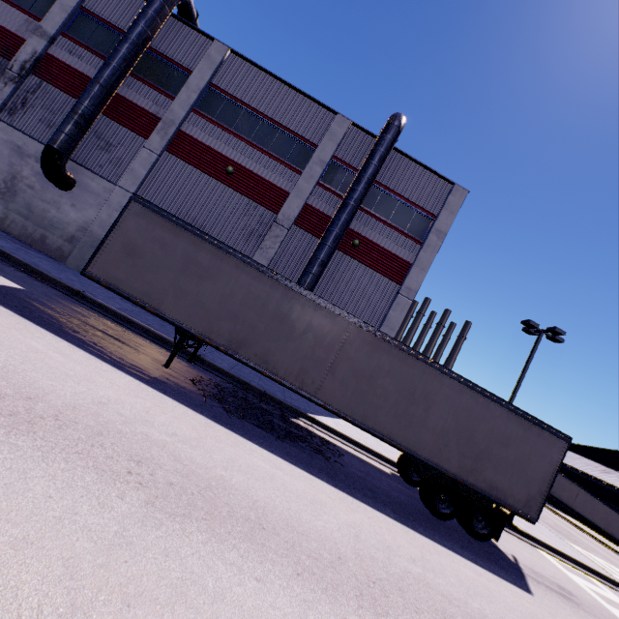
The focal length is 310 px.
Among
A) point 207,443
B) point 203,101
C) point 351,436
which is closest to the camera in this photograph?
point 207,443

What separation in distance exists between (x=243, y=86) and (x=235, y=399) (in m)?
17.5

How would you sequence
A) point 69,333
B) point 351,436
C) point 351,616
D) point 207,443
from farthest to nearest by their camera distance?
point 351,436 > point 69,333 > point 207,443 > point 351,616

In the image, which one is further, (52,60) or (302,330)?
(52,60)

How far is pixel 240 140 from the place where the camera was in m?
17.4

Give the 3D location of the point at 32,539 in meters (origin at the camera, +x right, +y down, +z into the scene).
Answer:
(-2.30, 1.91, 2.57)

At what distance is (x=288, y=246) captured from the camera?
17219 millimetres

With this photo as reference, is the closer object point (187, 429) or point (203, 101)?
point (187, 429)

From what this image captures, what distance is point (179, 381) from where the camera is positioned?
8.53 metres

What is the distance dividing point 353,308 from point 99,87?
54.8ft

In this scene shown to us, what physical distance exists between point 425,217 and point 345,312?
11926 millimetres

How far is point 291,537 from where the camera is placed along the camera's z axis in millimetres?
4469

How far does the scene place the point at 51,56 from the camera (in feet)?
54.8

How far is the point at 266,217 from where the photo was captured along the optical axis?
56.5 ft

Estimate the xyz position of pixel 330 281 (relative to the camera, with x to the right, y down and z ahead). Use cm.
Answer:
(116, -154, 1730)

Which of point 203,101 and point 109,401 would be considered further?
point 203,101

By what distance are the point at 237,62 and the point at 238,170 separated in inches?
253

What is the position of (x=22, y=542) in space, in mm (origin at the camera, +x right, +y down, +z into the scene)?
(-2327, 1888, 2512)

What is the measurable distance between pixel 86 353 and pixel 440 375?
9.39m

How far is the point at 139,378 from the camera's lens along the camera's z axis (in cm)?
720

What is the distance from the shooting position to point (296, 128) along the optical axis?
17781mm

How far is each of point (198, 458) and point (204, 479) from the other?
0.54 metres

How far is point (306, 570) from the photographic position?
3969 mm
